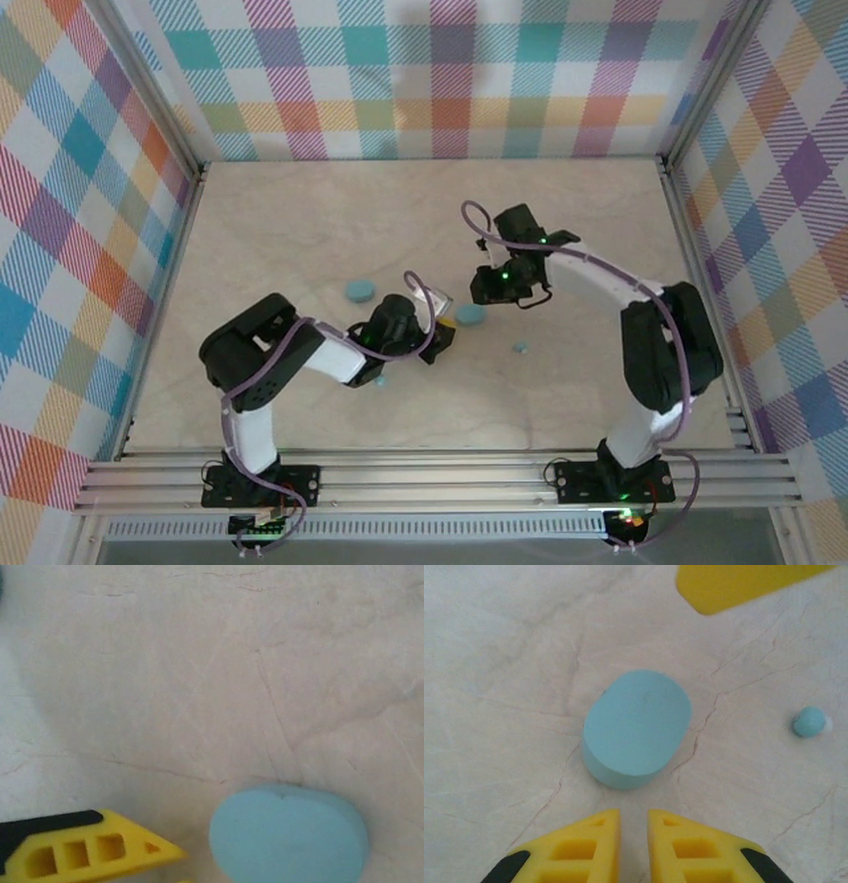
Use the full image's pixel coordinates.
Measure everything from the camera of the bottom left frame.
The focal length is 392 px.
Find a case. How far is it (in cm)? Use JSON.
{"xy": [289, 842], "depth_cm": 13.9}
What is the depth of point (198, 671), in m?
0.172
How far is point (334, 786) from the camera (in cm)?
15.5
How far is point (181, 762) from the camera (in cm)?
18.2
